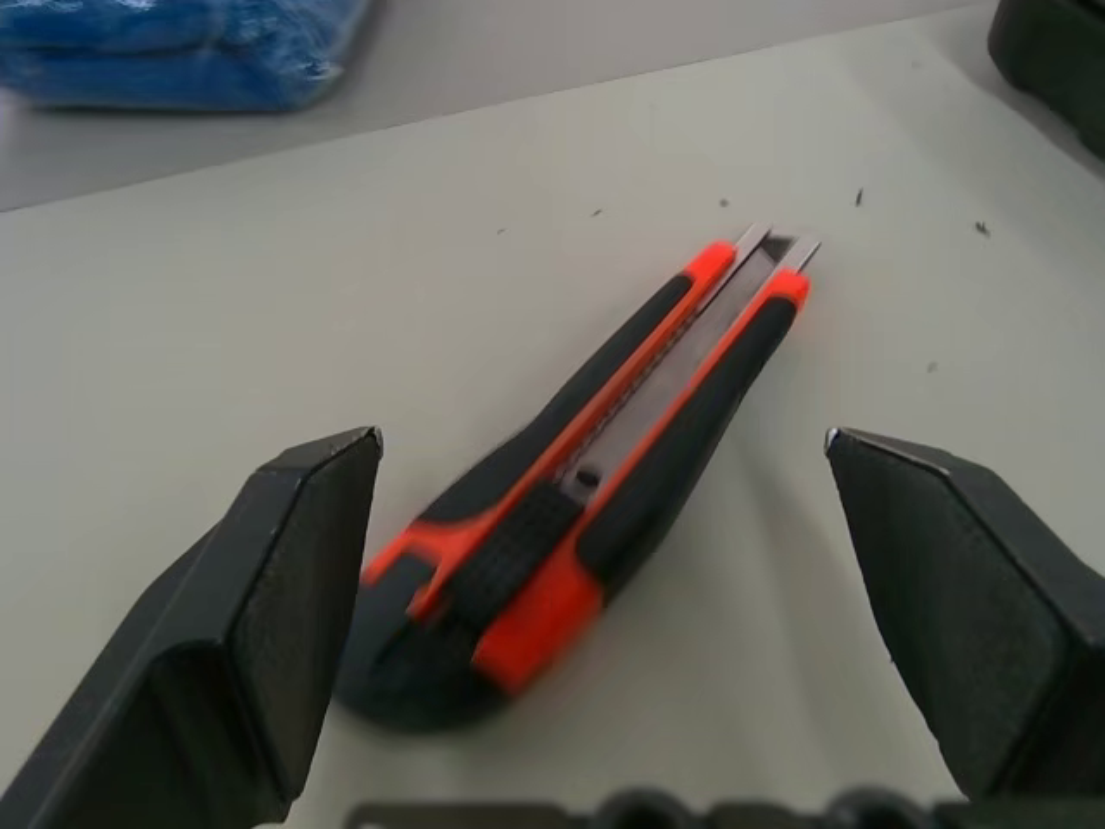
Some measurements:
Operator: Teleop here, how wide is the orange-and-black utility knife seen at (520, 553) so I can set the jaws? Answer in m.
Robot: about 0.035 metres
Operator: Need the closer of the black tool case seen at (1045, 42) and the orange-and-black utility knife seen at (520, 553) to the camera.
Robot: the orange-and-black utility knife
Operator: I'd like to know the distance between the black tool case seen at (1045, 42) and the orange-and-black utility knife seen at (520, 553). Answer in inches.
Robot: about 8.4 inches
